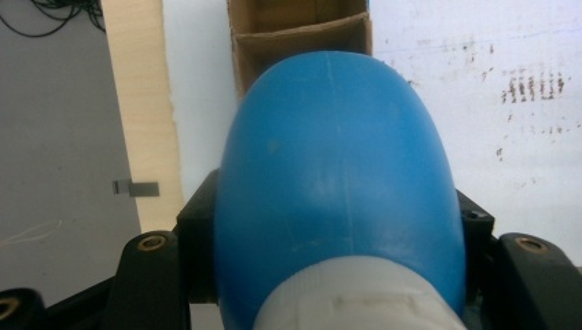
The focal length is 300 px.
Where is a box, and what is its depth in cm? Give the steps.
Position in the image: (282, 35)
Endpoints: (232, 49), (370, 35)
Apparent span = sqrt((370 - 232)^2 + (49 - 35)^2) = 139 px
Real span ≈ 9.8 cm
Depth = focal length * real span / apparent span = 300 * 9.8 / 139 = 21.2 cm
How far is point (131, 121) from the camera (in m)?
0.417
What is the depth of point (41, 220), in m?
1.175
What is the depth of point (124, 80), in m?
0.408
